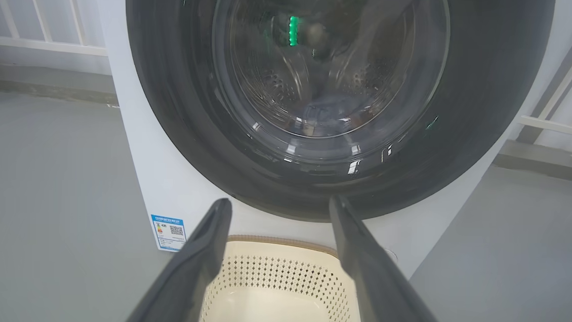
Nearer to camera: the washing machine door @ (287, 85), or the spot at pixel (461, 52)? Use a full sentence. For the washing machine door @ (287, 85) versus the spot at pixel (461, 52), closer to the camera is the spot at pixel (461, 52).
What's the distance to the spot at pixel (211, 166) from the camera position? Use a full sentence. The image puts the spot at pixel (211, 166) at a depth of 14.3 inches.
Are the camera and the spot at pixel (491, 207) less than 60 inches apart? yes
